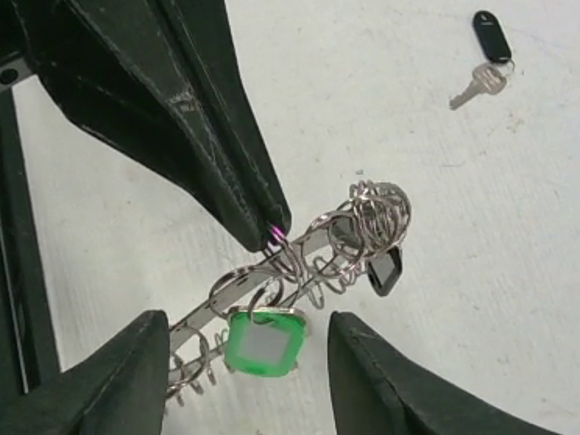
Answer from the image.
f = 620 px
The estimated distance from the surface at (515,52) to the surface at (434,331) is 23.5 cm.
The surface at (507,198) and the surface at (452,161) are 4.6 cm apart.
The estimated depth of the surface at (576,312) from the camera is 41.9 cm.
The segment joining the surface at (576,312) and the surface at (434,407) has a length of 37.8 cm.
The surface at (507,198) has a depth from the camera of 44.3 cm.
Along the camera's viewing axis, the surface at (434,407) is 8.5 cm out.
